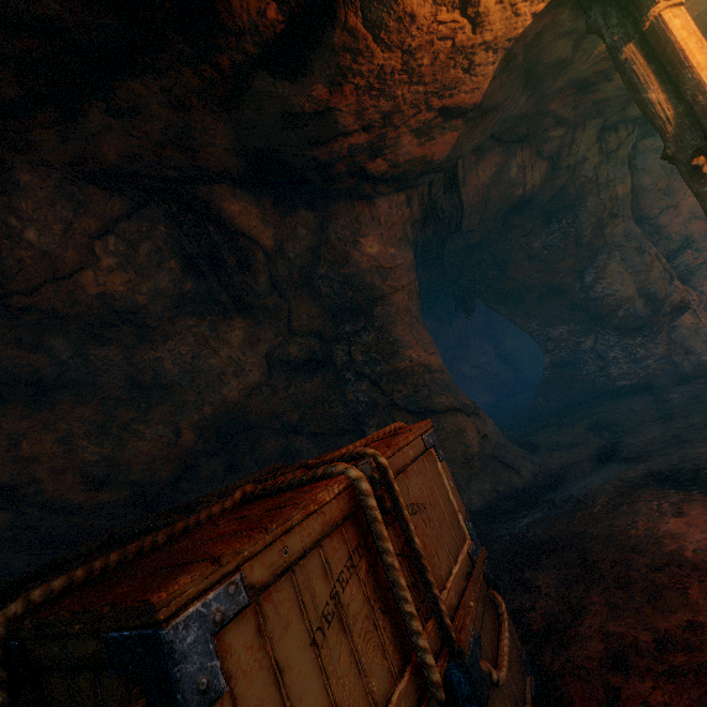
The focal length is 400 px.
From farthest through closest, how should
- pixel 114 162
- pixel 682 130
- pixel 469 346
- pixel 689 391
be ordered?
pixel 469 346 > pixel 689 391 > pixel 114 162 > pixel 682 130

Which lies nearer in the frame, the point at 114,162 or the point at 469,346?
the point at 114,162

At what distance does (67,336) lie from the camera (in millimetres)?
4661

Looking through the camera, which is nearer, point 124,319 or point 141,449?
point 141,449

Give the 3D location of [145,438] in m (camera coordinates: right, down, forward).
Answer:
(-2.44, 0.98, 4.57)

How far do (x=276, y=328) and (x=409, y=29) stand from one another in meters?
4.23

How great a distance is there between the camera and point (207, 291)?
5.49m

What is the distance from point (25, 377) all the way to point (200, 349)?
1.96m

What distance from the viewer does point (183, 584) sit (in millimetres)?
946

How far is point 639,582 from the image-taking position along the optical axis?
123 inches

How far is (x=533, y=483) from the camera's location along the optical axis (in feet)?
19.5

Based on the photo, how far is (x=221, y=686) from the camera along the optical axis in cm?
93

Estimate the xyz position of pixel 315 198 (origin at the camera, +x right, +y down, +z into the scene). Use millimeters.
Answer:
(-591, -2415, 6024)

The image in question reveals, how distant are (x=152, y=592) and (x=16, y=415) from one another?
13.7ft

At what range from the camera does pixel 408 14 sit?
300 cm

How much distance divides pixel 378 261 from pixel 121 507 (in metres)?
4.76

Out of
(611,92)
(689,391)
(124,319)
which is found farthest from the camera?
(689,391)

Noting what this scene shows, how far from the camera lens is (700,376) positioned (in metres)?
8.12

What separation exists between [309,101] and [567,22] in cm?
289

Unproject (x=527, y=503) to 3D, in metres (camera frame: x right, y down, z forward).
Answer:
(2.32, 2.00, 5.48)

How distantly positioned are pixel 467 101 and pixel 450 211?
2.78m

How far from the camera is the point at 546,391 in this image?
10978 mm

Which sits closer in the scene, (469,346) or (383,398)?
(383,398)
